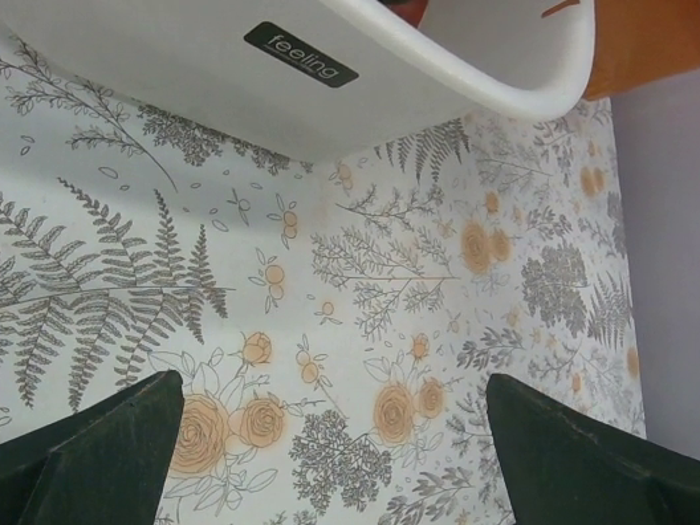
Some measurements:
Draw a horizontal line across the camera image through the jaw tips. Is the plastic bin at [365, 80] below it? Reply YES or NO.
NO.
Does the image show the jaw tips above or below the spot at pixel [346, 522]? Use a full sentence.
In the image, the jaw tips are above the spot at pixel [346, 522].
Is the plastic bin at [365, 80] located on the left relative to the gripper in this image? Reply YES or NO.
NO.
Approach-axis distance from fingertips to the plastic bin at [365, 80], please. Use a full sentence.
For the fingertips to be even with the plastic bin at [365, 80], the arm must advance 124 millimeters.
